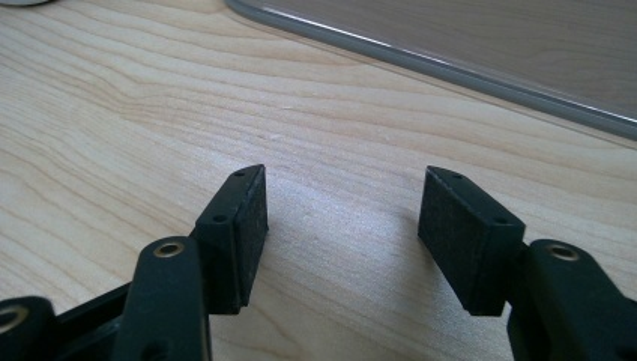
### what is distance between the spot at pixel (576, 172) and the spot at pixel (78, 182)
Report lengths in centimeters.
18.0

### please estimate depth for the spot at pixel (439, 184)
Report lengths in centimeters.
8.3

### Could you estimate how far the spot at pixel (21, 223) is from the camera, in centimeters?
10.8

### How far is the spot at pixel (525, 163) from where the picture was taken, in centimeters?
12.0

### Depth check: is the spot at pixel (78, 182) in front of the spot at pixel (415, 54) from the camera's point of view?
yes

### i need the depth for the spot at pixel (480, 173)
Report lengths in centimeters.
11.8

